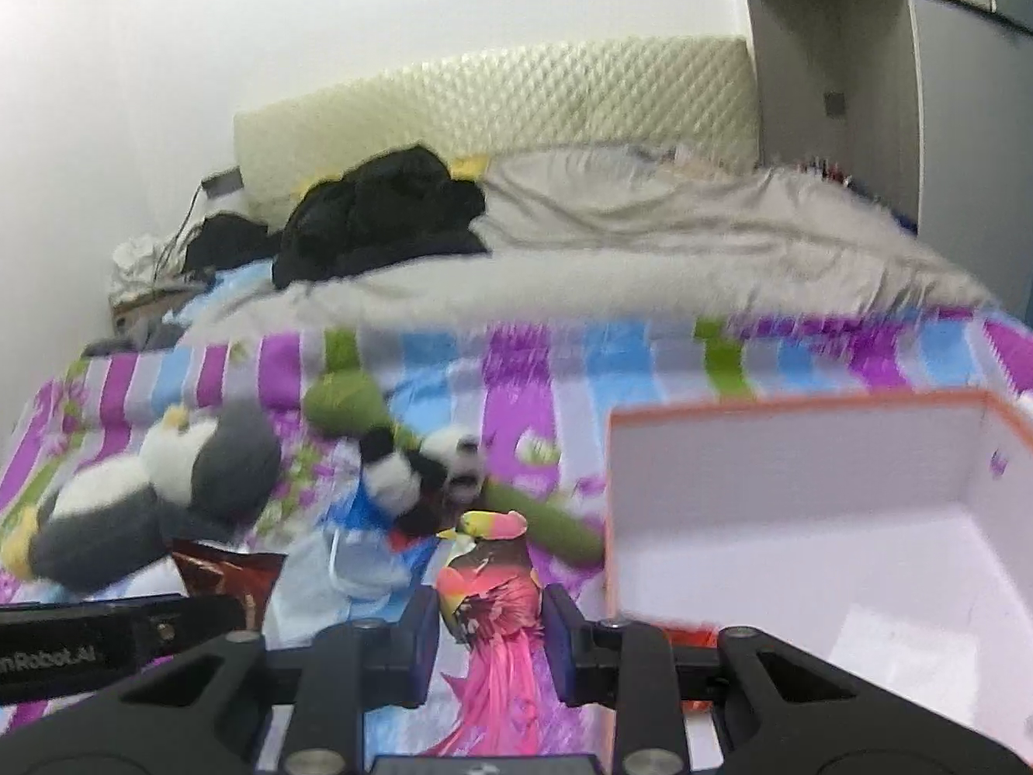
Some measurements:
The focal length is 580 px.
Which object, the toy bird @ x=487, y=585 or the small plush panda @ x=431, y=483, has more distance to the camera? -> small plush panda
